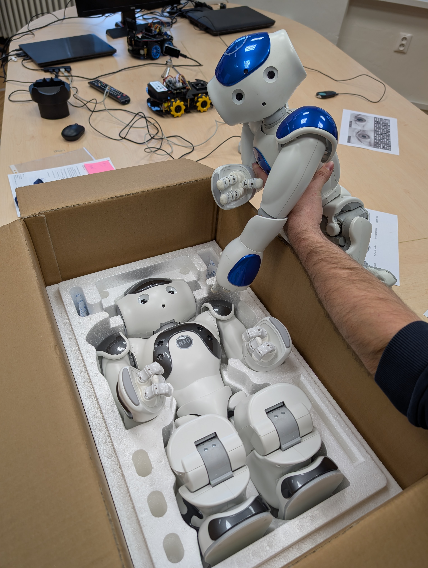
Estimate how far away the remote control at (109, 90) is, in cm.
154.4
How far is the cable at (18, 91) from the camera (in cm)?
148.3
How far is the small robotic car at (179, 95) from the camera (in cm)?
146.2
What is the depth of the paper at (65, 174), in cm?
113.6
